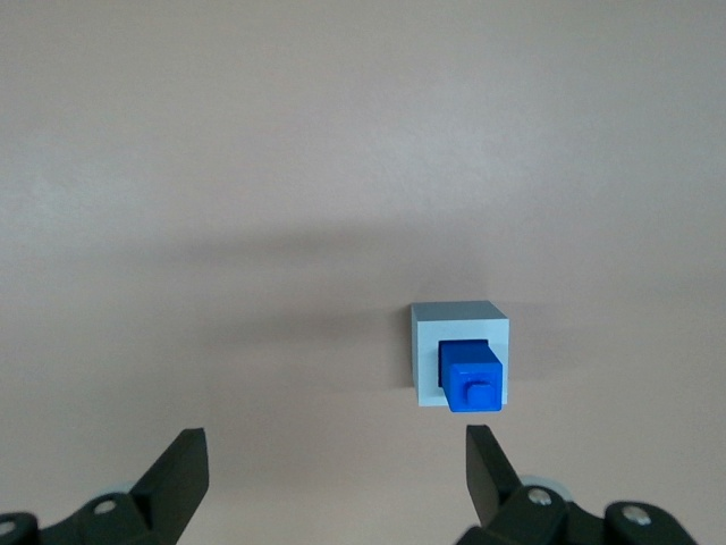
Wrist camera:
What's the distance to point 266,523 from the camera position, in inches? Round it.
Its depth is about 22 in.
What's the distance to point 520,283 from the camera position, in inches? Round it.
Its depth is about 20 in.
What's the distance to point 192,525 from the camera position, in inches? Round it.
Its depth is about 22 in.
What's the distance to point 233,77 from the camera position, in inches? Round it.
Its depth is about 19 in.
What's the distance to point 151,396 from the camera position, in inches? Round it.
Its depth is about 21 in.
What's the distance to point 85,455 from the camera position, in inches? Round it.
Its depth is about 22 in.
